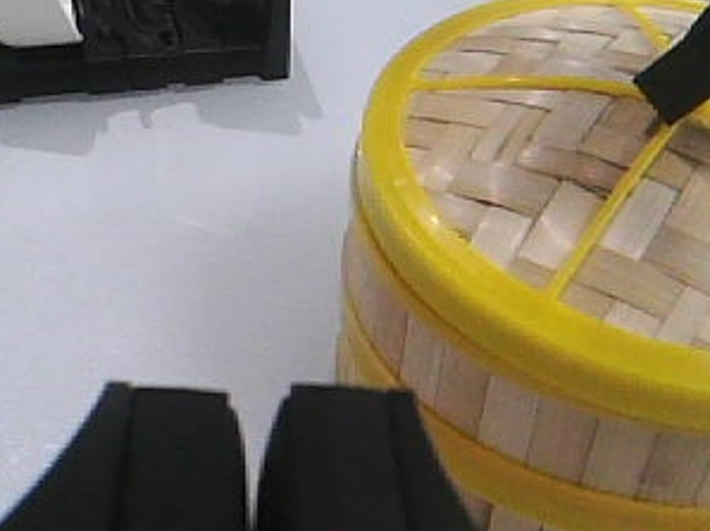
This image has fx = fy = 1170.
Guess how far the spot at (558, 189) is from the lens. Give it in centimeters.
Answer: 39.5 cm.
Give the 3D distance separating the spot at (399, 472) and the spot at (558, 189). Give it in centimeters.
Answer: 30.5 cm.
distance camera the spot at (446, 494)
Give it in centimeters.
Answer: 9.8 cm.
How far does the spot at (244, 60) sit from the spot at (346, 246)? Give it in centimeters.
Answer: 26.9 cm.
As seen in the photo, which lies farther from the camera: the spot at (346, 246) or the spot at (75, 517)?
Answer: The spot at (346, 246).
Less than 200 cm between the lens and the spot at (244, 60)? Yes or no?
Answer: Yes.
